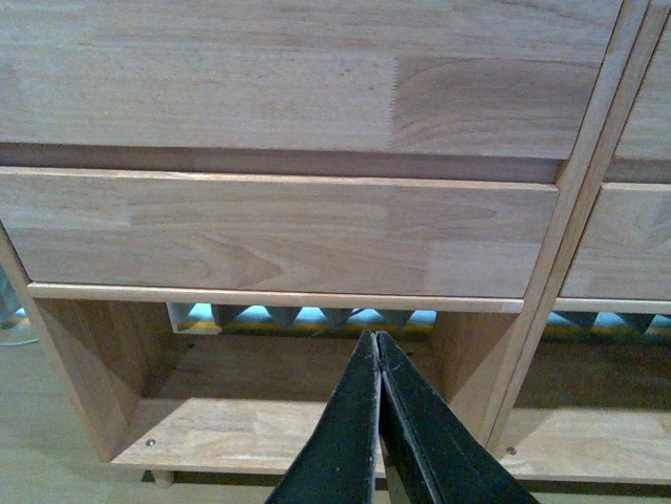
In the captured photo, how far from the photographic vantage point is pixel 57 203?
40.5cm

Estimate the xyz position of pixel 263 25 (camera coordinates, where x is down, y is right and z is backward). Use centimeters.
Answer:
(-17.7, -5.4, -31.7)

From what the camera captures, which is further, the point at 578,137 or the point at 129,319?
the point at 129,319

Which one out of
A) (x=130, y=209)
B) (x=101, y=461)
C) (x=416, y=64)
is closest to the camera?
(x=416, y=64)

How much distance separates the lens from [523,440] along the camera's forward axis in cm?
71.0

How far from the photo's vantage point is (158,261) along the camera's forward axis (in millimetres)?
443

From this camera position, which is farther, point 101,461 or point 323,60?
point 101,461

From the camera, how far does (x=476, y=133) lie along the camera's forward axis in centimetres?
36.0

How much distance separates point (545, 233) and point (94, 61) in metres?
0.43

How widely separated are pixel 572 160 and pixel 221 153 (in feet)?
1.04

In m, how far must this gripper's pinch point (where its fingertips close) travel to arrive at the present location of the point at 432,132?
0.30

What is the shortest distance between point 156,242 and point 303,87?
0.22 meters

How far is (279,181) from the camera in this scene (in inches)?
15.26

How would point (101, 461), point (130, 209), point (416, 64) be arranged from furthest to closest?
point (101, 461) > point (130, 209) > point (416, 64)

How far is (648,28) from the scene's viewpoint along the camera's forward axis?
31.5 centimetres

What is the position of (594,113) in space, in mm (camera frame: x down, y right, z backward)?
(-121, 219, -349)

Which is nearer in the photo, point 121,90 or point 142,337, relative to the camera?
point 121,90

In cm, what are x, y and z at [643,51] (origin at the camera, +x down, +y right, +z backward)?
(-16.0, 24.0, -32.4)

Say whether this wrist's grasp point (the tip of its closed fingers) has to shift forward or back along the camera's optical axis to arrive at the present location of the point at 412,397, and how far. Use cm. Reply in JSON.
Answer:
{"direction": "back", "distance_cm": 2.7}

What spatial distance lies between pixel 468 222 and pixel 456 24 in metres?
0.17

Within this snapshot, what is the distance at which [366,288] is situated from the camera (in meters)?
0.45

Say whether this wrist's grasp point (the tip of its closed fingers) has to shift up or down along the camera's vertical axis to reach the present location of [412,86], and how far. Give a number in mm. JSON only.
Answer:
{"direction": "up", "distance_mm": 160}

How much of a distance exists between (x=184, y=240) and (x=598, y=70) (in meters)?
0.40

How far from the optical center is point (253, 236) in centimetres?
42.2

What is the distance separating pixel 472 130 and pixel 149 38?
10.71 inches

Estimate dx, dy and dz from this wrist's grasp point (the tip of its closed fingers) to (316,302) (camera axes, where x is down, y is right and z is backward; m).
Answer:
(0.028, -0.030, -0.364)

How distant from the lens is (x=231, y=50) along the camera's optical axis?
1.074 feet
